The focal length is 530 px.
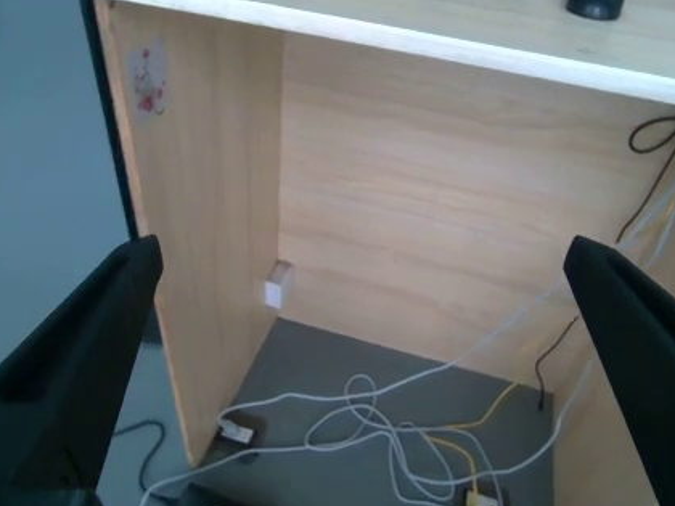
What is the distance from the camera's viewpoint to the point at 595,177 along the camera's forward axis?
38.94 inches

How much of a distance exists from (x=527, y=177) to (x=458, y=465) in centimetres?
64.1

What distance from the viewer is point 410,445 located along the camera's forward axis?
3.958ft

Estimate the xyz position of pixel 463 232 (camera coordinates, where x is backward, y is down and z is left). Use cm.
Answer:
(-113.2, -4.4, -26.6)

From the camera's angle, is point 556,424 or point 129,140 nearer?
point 129,140

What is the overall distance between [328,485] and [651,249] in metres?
0.796

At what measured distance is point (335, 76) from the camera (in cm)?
99.8

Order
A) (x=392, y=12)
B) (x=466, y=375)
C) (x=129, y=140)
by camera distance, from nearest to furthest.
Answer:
(x=392, y=12) → (x=129, y=140) → (x=466, y=375)

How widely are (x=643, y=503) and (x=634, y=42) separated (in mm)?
686

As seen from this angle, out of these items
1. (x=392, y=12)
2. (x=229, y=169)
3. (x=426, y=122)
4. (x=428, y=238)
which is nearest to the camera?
(x=392, y=12)

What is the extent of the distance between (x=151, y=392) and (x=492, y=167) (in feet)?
2.977

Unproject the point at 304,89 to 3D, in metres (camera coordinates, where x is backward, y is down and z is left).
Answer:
(-1.028, -0.311, 0.061)

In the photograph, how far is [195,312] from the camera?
36.34 inches

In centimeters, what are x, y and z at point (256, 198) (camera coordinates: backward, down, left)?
(-106.2, -10.8, 15.8)

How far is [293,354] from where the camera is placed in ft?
4.452

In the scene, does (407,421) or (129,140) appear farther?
(407,421)

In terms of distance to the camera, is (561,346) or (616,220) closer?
(616,220)

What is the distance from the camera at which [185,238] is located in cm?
81.8

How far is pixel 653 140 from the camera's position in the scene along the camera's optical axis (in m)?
0.925

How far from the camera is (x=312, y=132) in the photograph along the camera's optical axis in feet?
3.544

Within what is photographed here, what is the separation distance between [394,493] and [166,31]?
3.206ft

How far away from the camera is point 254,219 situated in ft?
3.554

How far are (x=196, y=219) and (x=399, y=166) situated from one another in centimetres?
43.7
